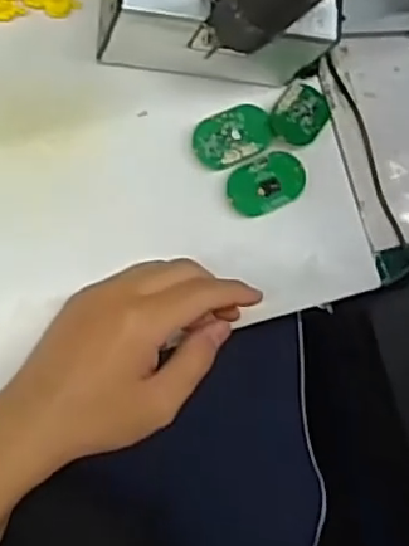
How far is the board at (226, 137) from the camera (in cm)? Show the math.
Edge pixels: (192, 151), (269, 120)
Physical size ~ 5.2 cm
Size in the image = sqrt((269 - 192)**2 + (151 - 120)**2) = 83 px
Focal length ~ 740 px
Distance = focal length * physical size / size in the image = 740 * 5.2 / 83 = 46.4 cm
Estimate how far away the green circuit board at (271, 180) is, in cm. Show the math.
Edge pixels: (229, 203), (303, 165)
Physical size ~ 5.2 cm
Size in the image = sqrt((303 - 229)**2 + (203 - 165)**2) = 83 px
Distance = focal length * physical size / size in the image = 740 * 5.2 / 83 = 46.4 cm
